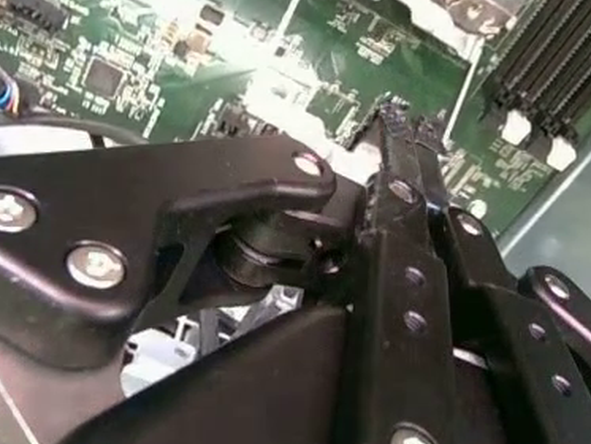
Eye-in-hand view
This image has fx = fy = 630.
Prompt: From where this photo was taken, how far away is the spot at pixel (149, 333)? Answer in a sentence.
Response: I'd estimate 19.2 cm.

Prompt: For my depth test, please say which of the spot at pixel (92, 95) and the spot at pixel (400, 371) is the farther object. Answer in a sentence.
Response: The spot at pixel (92, 95), it's more distant.

Prompt: What's the depth to the spot at pixel (515, 394)? Tell me briefly.
Response: Estimated at 8.2 cm.

Prompt: For this image, determine the depth of the spot at pixel (477, 348). Tell me briefly.
Response: 9.6 cm or so.

Prompt: From the spot at pixel (92, 95), how far is the spot at pixel (506, 68)? Tell me briefly.
Response: Somewhere around 14.5 cm.

Prompt: The spot at pixel (81, 138) is further than the spot at pixel (506, 68) by how much? Tell me briefly.
Response: Around 4.3 cm deeper.

Prompt: distance between the spot at pixel (400, 371) and the spot at pixel (477, 348)? Tell me briefly.
Response: approx 2.8 cm

